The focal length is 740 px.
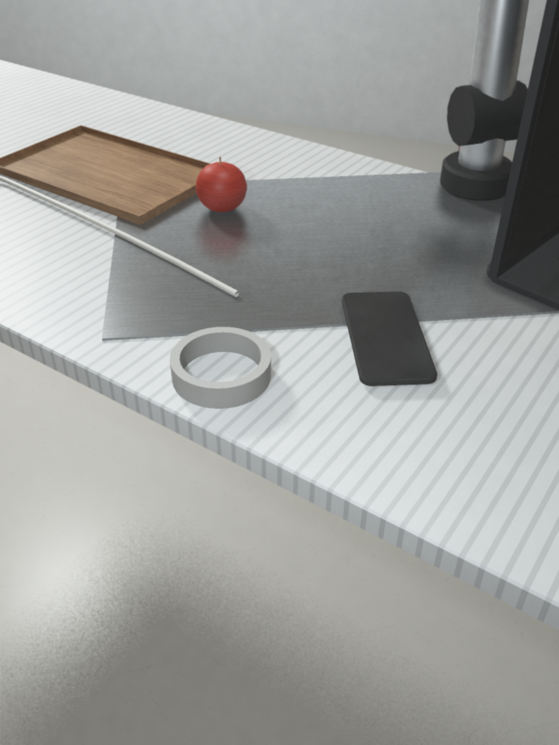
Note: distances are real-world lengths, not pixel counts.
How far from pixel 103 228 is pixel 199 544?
3.187 feet

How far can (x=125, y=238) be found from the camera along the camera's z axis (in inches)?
35.41

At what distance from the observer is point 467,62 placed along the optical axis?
334.0 centimetres

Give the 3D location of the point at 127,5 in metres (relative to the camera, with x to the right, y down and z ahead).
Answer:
(-0.762, -1.836, 3.697)

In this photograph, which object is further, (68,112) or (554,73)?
(68,112)

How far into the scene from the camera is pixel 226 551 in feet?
5.539

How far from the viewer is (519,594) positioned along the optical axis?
0.527 metres

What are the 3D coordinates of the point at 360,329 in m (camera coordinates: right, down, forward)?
(0.082, -0.043, 0.744)

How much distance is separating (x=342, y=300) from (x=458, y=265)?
166 millimetres

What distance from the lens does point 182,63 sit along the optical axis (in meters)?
3.784

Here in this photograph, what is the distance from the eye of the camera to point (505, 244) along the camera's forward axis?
24.76 inches

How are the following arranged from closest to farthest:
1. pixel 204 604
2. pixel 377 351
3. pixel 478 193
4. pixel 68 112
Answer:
pixel 377 351, pixel 478 193, pixel 68 112, pixel 204 604

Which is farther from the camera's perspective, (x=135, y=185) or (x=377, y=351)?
(x=135, y=185)

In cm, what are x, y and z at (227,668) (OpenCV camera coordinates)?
(-10.3, 58.7, 146.6)

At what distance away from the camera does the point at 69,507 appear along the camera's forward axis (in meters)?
1.786

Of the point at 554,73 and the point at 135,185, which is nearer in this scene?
the point at 554,73

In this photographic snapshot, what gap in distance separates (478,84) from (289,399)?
0.519 meters

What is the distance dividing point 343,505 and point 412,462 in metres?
0.072

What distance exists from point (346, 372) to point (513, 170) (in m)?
0.234

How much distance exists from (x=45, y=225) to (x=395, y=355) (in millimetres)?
497

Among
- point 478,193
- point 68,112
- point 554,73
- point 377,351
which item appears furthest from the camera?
point 68,112

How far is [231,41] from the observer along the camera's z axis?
363.1cm

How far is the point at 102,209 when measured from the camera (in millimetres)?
960
